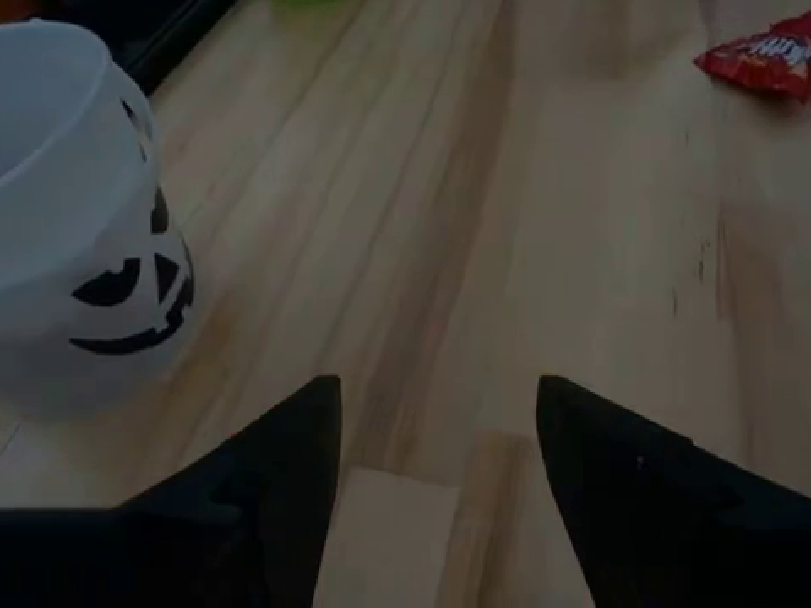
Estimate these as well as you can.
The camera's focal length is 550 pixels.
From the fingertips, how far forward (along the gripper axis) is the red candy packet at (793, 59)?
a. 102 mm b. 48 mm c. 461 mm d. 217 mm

d. 217 mm

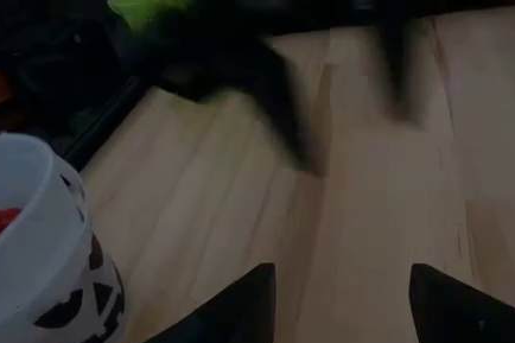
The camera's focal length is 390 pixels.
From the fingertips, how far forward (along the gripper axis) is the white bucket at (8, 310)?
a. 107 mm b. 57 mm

b. 57 mm

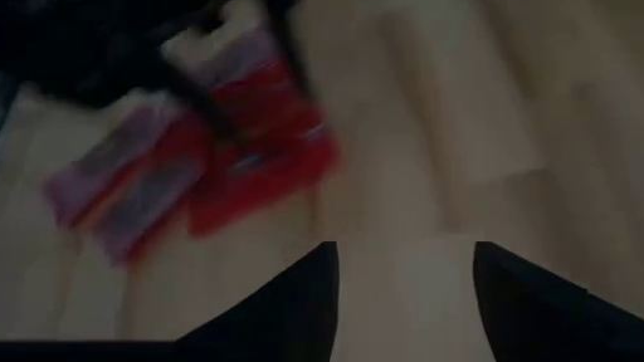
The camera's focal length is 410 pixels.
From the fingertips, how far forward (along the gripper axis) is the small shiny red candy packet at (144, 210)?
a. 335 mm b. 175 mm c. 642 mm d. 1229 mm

b. 175 mm

